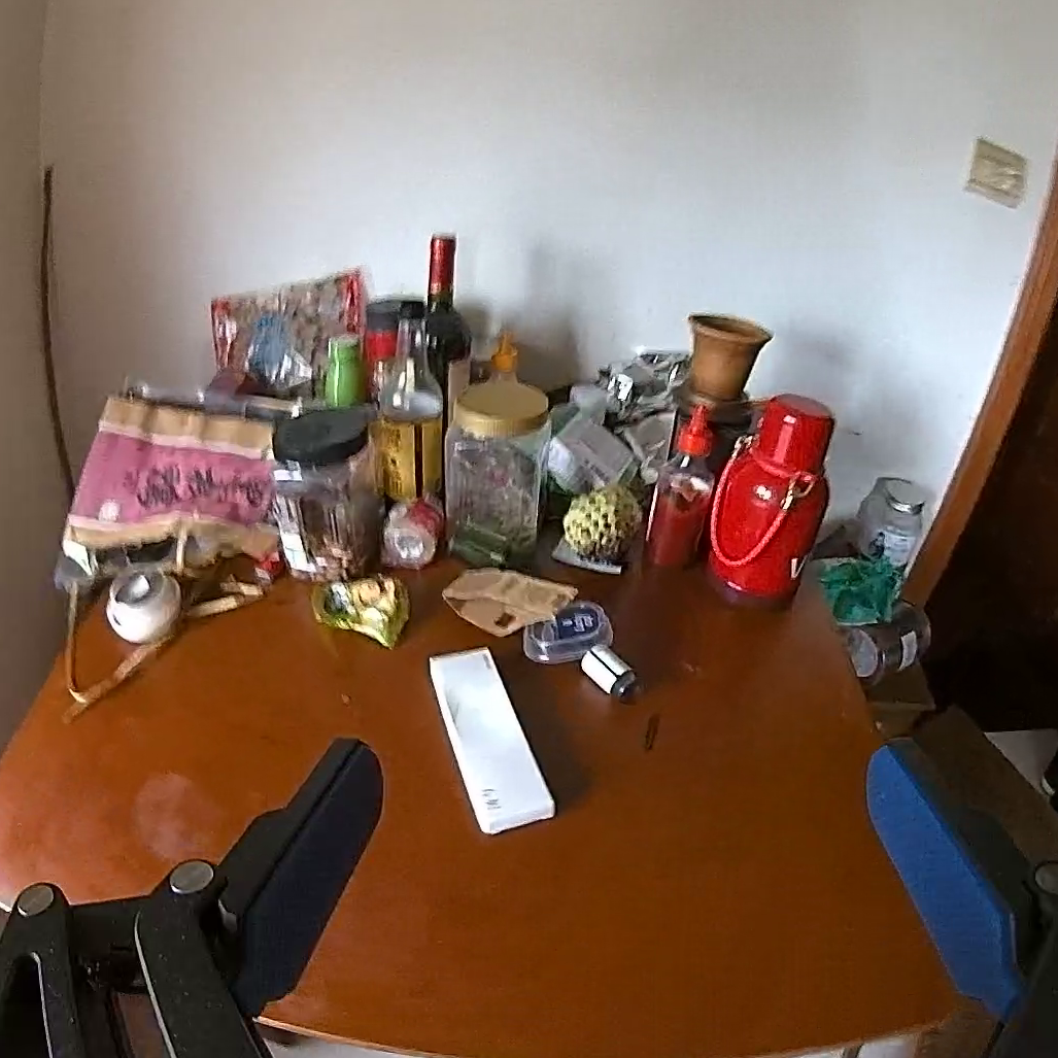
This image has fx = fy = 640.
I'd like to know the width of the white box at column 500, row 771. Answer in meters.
I'd estimate 0.05 m.

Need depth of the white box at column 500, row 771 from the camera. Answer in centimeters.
Approximately 42 cm.

